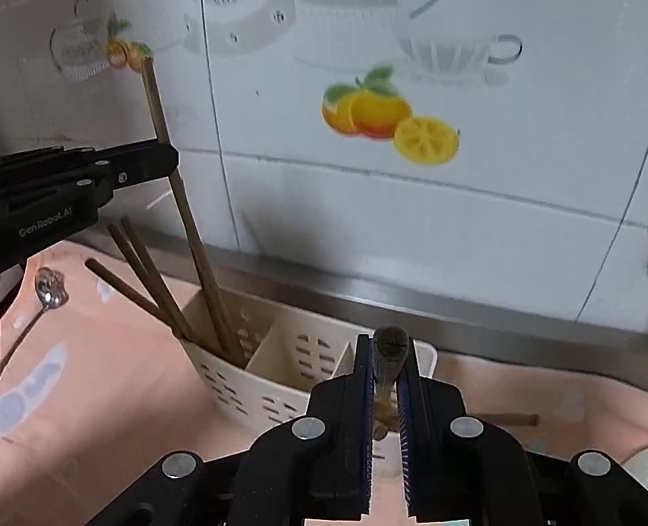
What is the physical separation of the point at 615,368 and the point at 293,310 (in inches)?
11.41

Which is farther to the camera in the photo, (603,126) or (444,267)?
(444,267)

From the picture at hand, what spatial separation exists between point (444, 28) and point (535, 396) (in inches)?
12.71

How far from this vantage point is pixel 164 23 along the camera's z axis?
28.0 centimetres

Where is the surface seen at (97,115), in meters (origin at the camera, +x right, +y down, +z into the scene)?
(-0.247, -0.151, 0.376)

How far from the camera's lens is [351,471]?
0.241 ft

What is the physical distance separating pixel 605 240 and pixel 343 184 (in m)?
0.21

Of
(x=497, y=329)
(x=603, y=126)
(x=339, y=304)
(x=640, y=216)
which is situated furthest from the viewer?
(x=339, y=304)

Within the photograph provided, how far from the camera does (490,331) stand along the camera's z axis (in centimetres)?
33.0

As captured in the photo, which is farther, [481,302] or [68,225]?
[481,302]

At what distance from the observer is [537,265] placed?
29.7 centimetres

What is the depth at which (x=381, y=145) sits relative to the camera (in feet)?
0.94

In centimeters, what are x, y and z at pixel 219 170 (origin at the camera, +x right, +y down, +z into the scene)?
(-9.5, -8.2, 36.0)

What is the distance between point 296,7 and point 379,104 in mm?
90

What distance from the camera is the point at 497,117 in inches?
9.40

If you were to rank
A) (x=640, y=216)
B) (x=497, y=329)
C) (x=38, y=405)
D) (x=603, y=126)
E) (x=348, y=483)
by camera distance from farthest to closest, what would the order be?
(x=38, y=405)
(x=497, y=329)
(x=640, y=216)
(x=603, y=126)
(x=348, y=483)

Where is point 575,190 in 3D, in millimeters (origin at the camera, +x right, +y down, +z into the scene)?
(173, -50, 246)

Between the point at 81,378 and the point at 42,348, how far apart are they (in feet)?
0.33

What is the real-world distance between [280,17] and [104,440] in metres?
0.43

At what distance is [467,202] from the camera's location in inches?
11.31

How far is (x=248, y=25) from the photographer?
26.0 cm

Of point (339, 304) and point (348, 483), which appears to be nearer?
point (348, 483)

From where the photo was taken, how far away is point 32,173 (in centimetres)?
18.5
